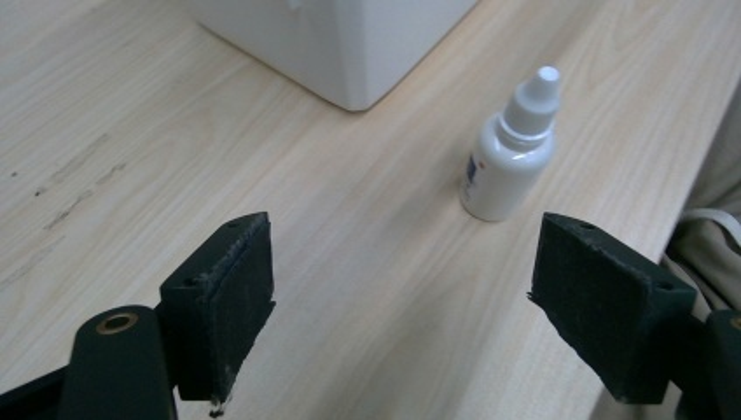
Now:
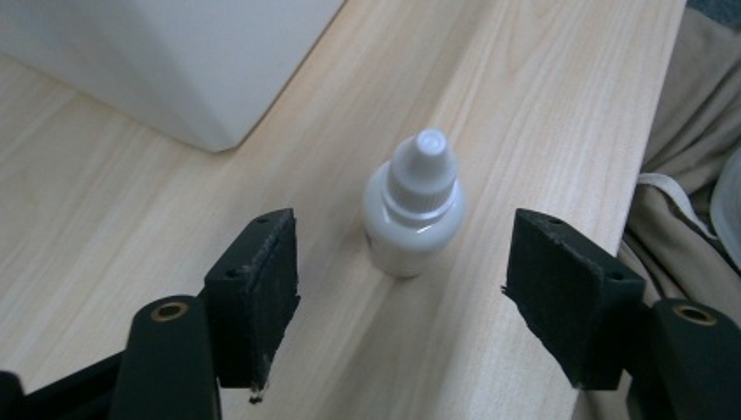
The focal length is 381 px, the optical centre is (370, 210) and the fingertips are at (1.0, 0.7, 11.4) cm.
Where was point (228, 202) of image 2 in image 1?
[352, 149]
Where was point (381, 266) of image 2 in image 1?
[470, 209]
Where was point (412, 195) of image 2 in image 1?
[526, 114]
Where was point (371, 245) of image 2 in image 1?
[471, 182]
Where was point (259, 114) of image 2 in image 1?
[390, 86]
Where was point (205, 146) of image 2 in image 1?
[345, 104]
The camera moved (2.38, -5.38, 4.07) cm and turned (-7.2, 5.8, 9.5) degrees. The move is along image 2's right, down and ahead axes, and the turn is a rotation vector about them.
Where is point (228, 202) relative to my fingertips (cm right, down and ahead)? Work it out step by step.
Match in image 1: (352, 149)
Lens distortion: small
Without the rotation = (352, 149) rotated by (7.2, -5.8, -9.5) degrees = (298, 105)
Disparity in y = 105 − 202 = -97 px
Pixels from centre = 105 − 210 = -105 px
Depth = (focal length × move down − pixels from centre × move ahead) / disparity = (381 × (-5.38) − (-105) × 4.07) / (-97) = (-2049.78 − (-427.35)) / (-97) = -1622.43 / (-97) = 16.7 cm
Right of the camera = (x − centre x) × depth / focal length = (228 − 370) × 16.7 / 381 = -6.2 cm
Down from the camera = (y − centre y) × depth / focal length = (202 − 210) × 16.7 / 381 = -0.4 cm
From the fingertips = (right, down, depth) − fingertips = (-6.2, -0.4, 16.7) − (1.0, 0.7, 11.4) = (-7.2, -1.1, 5.3) cm
Between the fingers? no
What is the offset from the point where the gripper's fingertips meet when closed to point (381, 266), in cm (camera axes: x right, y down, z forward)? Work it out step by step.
Match in image 1: (470, 209)
Lens distortion: small
Without the rotation = (470, 209) rotated by (7.2, -5.8, -9.5) degrees = (425, 148)
Disparity in y = 148 − 266 = -118 px
Pixels from centre = 148 − 210 = -62 px
Depth = (focal length × move down − pixels from centre × move ahead) / disparity = (381 × (-5.38) − (-62) × 4.07) / (-118) = (-2049.78 − (-252.34)) / (-118) = -1797.44 / (-118) = 15.2 cm
Right of the camera = (x − centre x) × depth / focal length = (381 − 370) × 15.2 / 381 = 0.4 cm
Down from the camera = (y − centre y) × depth / focal length = (266 − 210) × 15.2 / 381 = 2.2 cm
From the fingertips = (right, down, depth) − fingertips = (0.4, 2.2, 15.2) − (1.0, 0.7, 11.4) = (-0.6, 1.5, 3.8) cm
Between the fingers? no
